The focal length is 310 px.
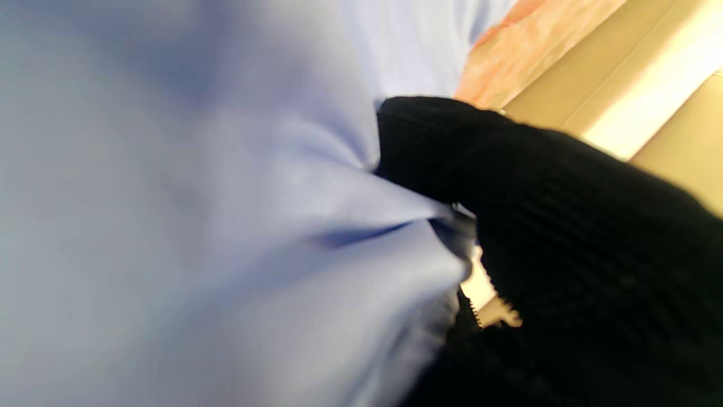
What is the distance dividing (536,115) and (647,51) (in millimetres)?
142

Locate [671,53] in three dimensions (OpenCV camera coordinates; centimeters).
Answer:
(36.0, -17.5, 35.4)

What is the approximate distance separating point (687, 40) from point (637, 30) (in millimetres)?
52

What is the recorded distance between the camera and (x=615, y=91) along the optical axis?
0.36 meters

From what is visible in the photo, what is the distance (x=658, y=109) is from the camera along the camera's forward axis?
342mm

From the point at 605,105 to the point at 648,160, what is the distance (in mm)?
79

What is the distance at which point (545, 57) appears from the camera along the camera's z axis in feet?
1.27

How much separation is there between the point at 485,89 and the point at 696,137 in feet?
0.73

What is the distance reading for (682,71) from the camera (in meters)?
0.34

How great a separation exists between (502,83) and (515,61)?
0.03m

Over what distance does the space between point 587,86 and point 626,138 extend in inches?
3.16

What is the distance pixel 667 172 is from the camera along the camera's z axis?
0.32m

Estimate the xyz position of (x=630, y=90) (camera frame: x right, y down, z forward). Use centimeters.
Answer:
(31.1, -13.2, 35.6)

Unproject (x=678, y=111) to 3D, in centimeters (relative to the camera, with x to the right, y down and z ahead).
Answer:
(34.7, -10.1, 33.5)

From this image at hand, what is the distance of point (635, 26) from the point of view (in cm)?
38.1

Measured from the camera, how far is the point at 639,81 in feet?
1.17

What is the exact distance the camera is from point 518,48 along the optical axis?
0.34 m

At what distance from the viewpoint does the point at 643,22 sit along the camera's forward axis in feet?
1.24
